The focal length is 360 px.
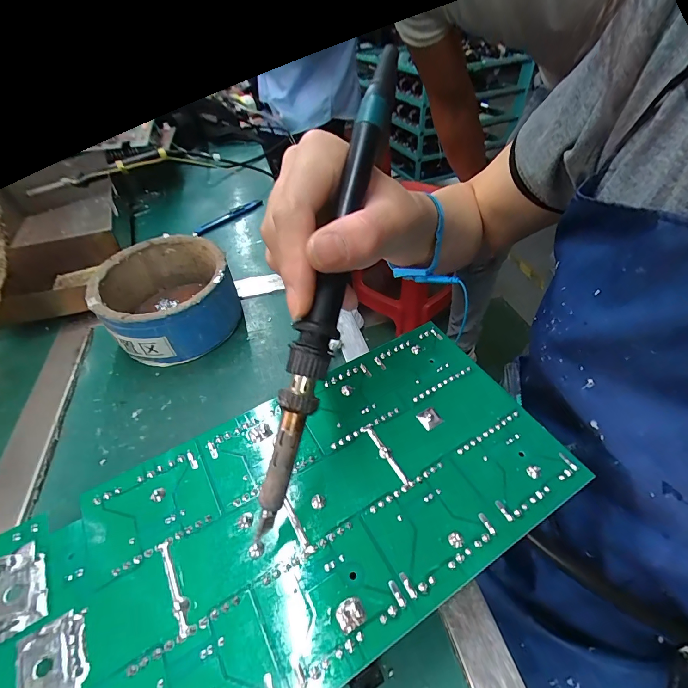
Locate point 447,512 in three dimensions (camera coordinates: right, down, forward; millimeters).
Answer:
(53, 87, 187)

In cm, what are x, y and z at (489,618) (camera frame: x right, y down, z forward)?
(7.5, 14.2, 18.7)

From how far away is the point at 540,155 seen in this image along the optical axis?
0.275 m

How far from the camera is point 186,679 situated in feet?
0.485

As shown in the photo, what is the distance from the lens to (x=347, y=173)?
170 mm

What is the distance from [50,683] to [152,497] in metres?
0.075

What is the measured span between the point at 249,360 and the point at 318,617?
0.733 feet

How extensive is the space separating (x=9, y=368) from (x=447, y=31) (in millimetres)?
742

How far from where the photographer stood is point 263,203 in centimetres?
58.0

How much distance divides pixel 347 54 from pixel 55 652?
1378mm

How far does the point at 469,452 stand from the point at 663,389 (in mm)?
101

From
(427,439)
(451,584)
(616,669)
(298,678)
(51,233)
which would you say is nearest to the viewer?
(298,678)

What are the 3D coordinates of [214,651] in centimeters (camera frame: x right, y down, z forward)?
(-5.5, 13.0, 15.3)

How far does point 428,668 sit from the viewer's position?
0.594ft

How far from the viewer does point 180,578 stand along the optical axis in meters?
0.171

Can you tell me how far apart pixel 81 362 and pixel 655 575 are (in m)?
0.465

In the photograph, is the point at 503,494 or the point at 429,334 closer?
the point at 503,494

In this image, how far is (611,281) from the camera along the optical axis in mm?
206

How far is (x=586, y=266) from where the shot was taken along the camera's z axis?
8.99 inches

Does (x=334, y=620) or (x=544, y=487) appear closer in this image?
(x=334, y=620)

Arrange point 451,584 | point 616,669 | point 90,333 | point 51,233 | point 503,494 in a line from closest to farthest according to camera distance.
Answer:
point 451,584
point 503,494
point 616,669
point 90,333
point 51,233

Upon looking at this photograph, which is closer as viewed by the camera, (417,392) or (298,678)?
(298,678)

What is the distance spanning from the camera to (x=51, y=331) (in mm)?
375
